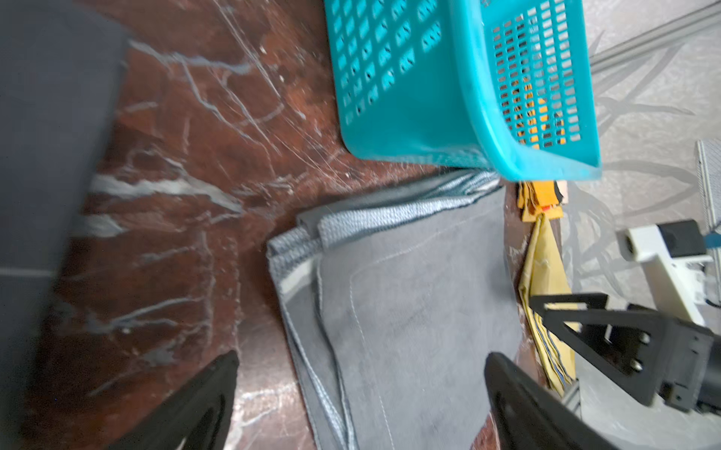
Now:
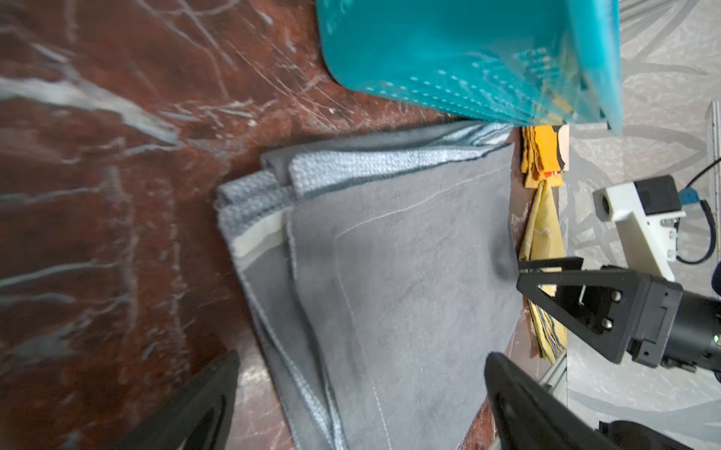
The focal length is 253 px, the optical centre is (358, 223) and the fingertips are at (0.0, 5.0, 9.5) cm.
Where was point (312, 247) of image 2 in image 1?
[333, 284]
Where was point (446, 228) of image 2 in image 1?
[443, 265]
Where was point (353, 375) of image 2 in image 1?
[364, 390]
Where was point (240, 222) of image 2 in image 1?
[284, 268]
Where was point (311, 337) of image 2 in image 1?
[331, 356]
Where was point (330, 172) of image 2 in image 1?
[347, 227]
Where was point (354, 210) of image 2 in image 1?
[365, 255]
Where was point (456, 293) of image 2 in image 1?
[453, 321]
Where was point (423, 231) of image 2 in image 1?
[422, 268]
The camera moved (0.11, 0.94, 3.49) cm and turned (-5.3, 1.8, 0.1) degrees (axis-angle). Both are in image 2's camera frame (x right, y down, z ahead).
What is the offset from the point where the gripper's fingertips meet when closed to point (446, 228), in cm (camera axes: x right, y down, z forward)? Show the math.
Same point in image 1: (443, 265)
Lens distortion: small
Corrected for the turn = (443, 265) rotated by (5.3, -1.8, -0.1) degrees = (433, 241)
Parallax in x = 433 - 446 = -13 px
Pixels from centre = 433 - 358 = 75 px
Depth = (focal length × move right - pixels from centre × move ahead) / parallax = (253 × 0.11 - 75 × 3.49) / (-13) = (27.83 - 261.75) / (-13) = -233.92 / (-13) = 18.0 cm
Right of the camera = (x - centre x) × depth / focal length = (446 - 358) × 18.0 / 253 = 6.3 cm
Down from the camera = (y - centre y) × depth / focal length = (228 - 223) × 18.0 / 253 = 0.4 cm
Offset = (right, down, depth) - fingertips = (6.3, 0.4, 18.0) - (0.0, 5.0, 9.5) = (6.3, -4.6, 8.5) cm
Between the fingers? no
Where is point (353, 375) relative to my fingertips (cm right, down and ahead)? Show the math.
Same point in image 1: (364, 390)
Lens distortion: small, but non-square pixels can throw off triangulation
Estimated depth ≈ 13.2 cm
Right of the camera ≈ -0.3 cm
Down from the camera ≈ 7.4 cm
Offset = (right, down, depth) - fingertips = (-0.3, 7.4, 13.2) - (0.0, 5.0, 9.5) = (-0.3, 2.4, 3.7) cm
Between the fingers? no
